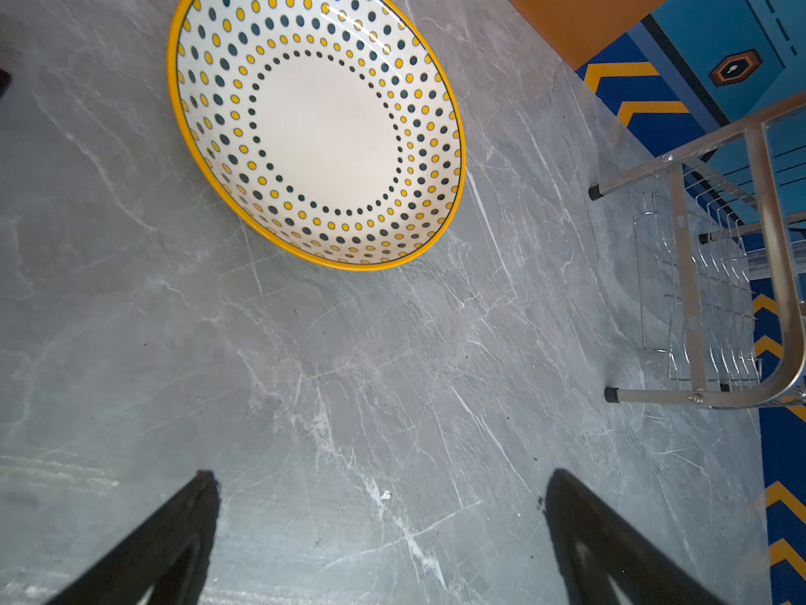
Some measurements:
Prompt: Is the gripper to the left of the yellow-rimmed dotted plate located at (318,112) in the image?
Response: no

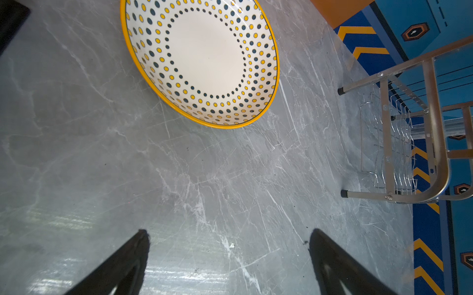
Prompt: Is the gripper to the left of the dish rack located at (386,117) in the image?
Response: yes

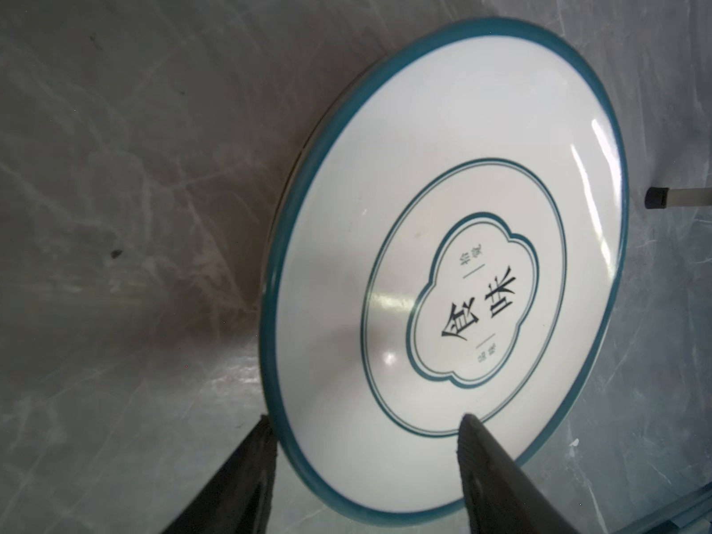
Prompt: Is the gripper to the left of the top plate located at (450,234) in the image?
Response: yes

